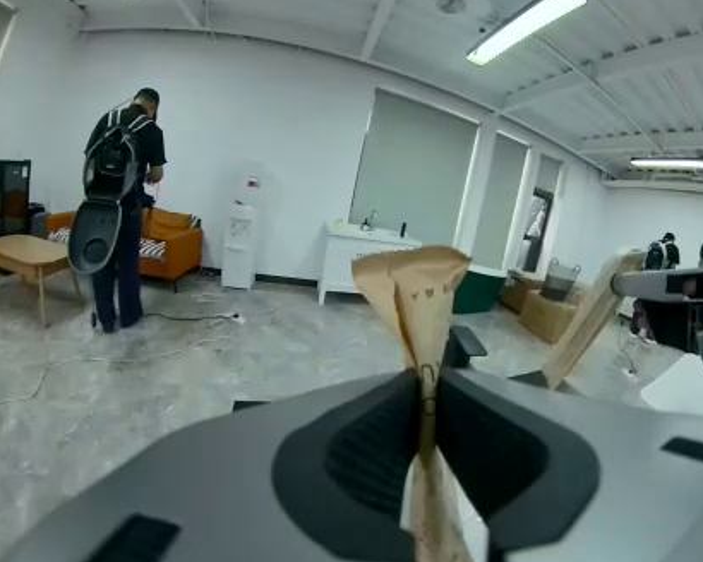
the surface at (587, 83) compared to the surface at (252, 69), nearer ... surface at (587, 83)
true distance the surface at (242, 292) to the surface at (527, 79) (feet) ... 12.7
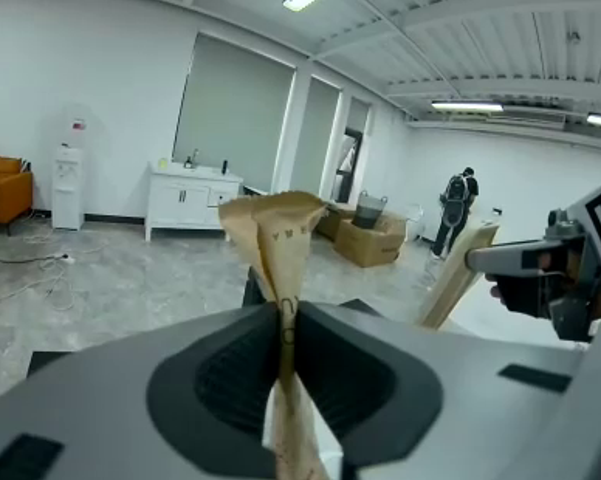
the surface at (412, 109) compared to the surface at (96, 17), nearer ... surface at (96, 17)
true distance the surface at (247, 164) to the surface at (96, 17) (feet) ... 8.7
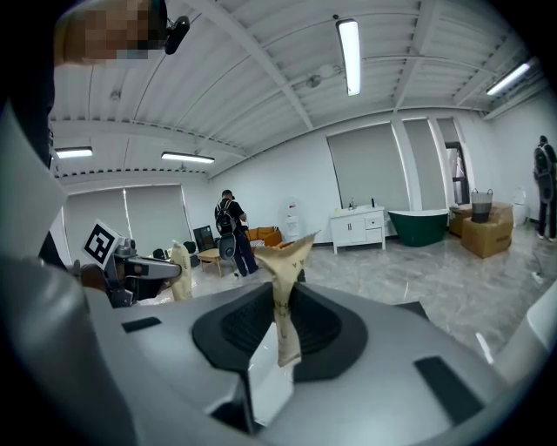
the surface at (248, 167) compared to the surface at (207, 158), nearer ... surface at (207, 158)
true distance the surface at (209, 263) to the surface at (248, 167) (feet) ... 9.7
